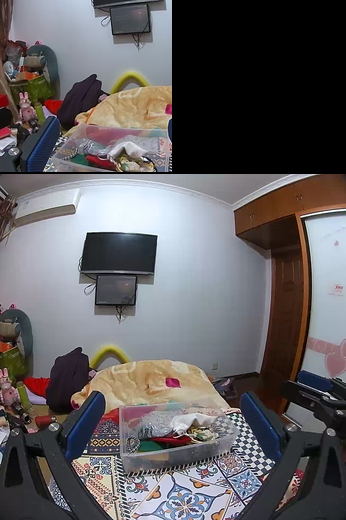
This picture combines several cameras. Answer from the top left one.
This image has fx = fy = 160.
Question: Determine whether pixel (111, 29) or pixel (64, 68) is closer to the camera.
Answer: That's pixel (111, 29).

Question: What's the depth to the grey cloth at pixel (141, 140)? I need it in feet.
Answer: 1.3 ft from the camera.

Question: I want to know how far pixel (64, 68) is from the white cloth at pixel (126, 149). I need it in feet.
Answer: 5.8 ft or so.

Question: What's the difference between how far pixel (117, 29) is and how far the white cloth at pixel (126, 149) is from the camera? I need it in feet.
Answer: Approximately 4.0 ft.

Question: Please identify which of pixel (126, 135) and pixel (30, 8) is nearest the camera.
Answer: Pixel (126, 135), I think.

